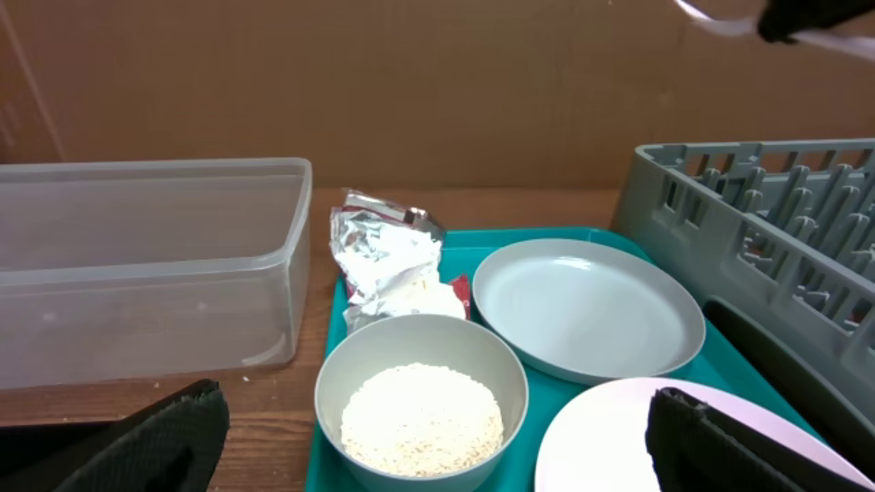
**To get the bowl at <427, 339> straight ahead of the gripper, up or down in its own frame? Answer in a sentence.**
Move the gripper down.

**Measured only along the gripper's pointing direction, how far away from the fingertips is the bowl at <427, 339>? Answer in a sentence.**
It's 17.4 cm.

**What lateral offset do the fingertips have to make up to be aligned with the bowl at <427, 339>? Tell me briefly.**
About 0.8 cm to the left, I think.

